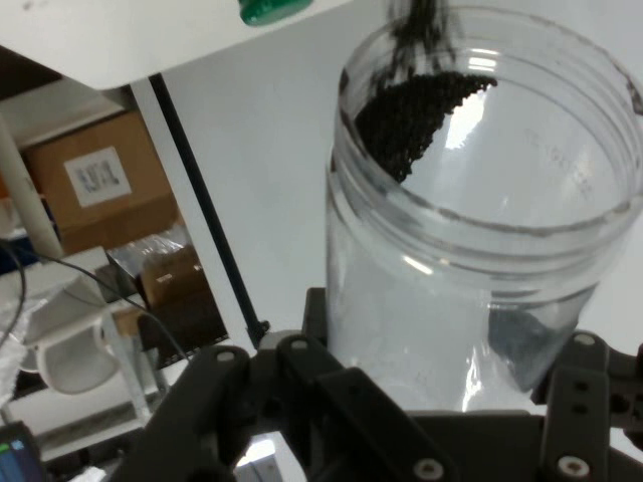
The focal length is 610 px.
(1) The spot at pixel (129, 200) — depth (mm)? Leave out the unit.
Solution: 1198
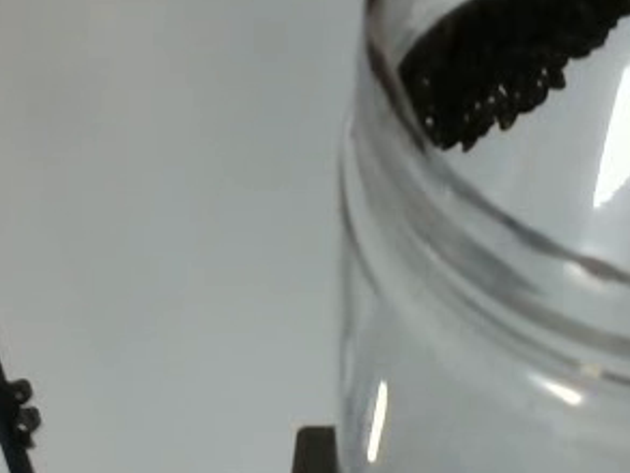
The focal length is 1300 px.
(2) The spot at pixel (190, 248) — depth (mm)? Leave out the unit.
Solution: 1007
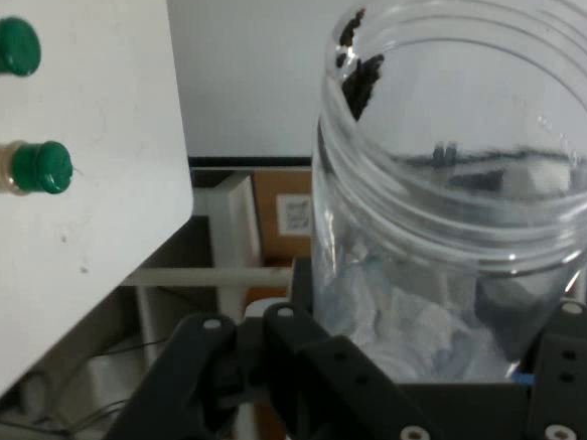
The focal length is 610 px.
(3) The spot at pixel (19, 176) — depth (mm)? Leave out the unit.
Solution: 406
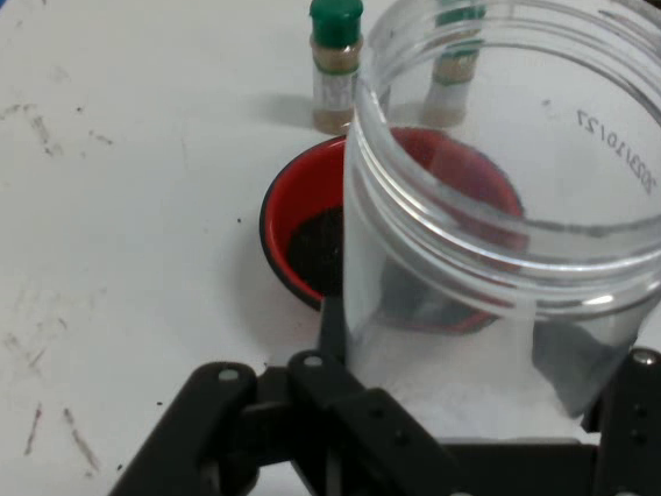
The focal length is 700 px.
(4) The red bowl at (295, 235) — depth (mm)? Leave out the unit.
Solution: 423
